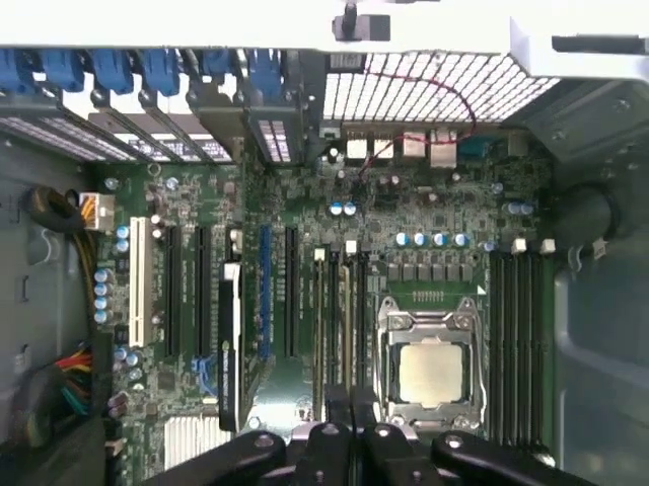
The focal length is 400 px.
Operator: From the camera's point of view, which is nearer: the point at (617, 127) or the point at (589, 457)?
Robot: Looks like the point at (617, 127).
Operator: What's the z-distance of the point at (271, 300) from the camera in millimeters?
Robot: Close to 280 millimeters.
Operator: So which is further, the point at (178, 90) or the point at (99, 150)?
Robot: Probably the point at (99, 150).
